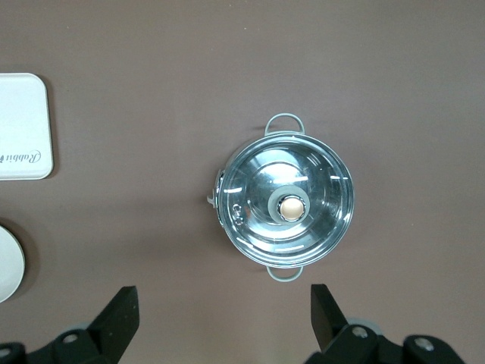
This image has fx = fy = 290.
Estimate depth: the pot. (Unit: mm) ~470 millimetres
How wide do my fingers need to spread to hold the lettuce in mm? no lettuce in this image
